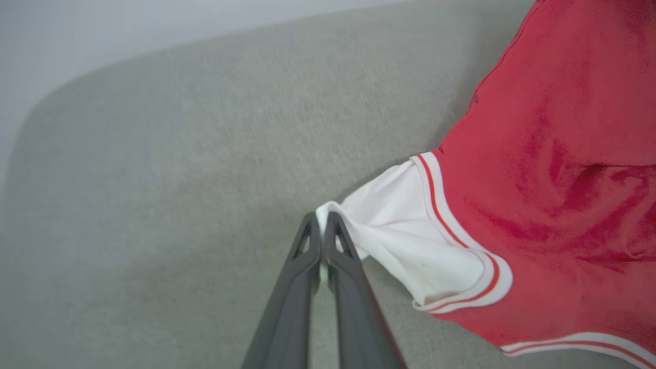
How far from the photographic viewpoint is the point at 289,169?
0.222m

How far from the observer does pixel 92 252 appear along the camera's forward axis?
7.96 inches

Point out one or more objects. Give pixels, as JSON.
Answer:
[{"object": "white short sleeve", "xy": [410, 231]}]

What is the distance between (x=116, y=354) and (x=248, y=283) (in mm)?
108

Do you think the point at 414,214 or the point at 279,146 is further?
the point at 279,146

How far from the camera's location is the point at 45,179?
0.773 ft

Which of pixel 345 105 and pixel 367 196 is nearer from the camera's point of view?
pixel 367 196

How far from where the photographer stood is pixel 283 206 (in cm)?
21.0

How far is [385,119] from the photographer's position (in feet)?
0.788

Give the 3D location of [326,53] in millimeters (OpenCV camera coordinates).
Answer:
(-1, -142, 285)

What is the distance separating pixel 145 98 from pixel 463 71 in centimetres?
34.2

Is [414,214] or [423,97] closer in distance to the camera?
[414,214]

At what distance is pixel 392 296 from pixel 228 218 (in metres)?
0.142

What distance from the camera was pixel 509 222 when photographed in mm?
175

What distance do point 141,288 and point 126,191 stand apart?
88mm

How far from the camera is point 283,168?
0.730ft

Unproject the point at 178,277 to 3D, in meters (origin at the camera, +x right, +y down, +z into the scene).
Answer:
(-0.114, 0.076, 0.192)

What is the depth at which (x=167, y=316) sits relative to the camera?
18.2 cm
